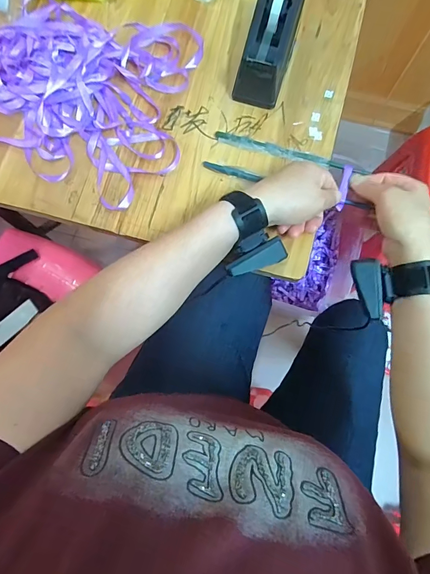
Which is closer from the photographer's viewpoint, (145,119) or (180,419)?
(180,419)

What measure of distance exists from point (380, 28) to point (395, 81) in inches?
8.29

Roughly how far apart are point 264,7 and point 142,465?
521 mm

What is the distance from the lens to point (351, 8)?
1.724 ft

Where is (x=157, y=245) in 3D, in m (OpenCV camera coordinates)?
(-0.058, -0.042, 0.355)

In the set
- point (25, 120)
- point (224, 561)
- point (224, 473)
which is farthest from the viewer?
point (25, 120)

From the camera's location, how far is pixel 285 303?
1020 millimetres

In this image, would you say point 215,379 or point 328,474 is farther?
point 215,379

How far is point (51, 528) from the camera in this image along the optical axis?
7.04 inches

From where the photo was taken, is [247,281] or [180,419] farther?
[247,281]

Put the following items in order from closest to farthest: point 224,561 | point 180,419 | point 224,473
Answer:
point 224,561
point 224,473
point 180,419

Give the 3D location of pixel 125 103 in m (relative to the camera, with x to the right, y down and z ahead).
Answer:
(-0.120, -0.247, 0.478)

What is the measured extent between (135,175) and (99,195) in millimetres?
53

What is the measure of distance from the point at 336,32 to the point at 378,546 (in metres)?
0.612

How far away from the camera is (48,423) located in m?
0.259

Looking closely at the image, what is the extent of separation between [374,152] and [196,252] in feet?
4.247

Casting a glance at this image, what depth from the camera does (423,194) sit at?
0.397 metres

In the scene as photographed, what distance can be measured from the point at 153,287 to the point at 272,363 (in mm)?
786

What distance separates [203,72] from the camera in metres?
0.494

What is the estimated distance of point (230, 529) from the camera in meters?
0.199

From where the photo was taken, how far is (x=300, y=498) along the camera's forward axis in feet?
0.753

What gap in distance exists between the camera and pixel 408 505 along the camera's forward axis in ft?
1.099

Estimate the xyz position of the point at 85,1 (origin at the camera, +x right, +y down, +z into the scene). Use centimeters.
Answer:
(-19.3, -42.5, 52.9)
